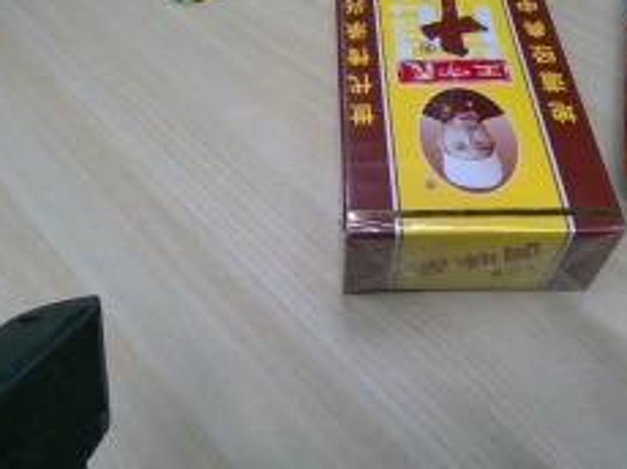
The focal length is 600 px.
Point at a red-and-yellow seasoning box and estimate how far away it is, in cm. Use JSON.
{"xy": [481, 211], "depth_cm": 12.2}
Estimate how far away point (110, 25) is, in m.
0.199
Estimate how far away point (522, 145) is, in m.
0.133
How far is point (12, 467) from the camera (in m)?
0.064
